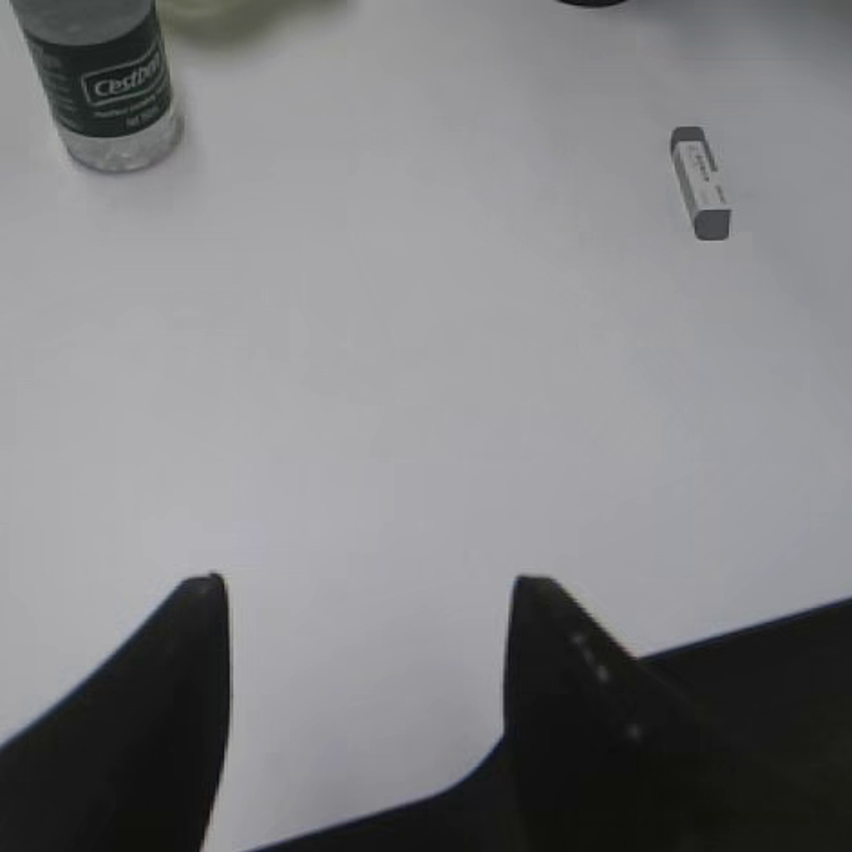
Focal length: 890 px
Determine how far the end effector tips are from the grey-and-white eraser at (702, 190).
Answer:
37.8 centimetres.
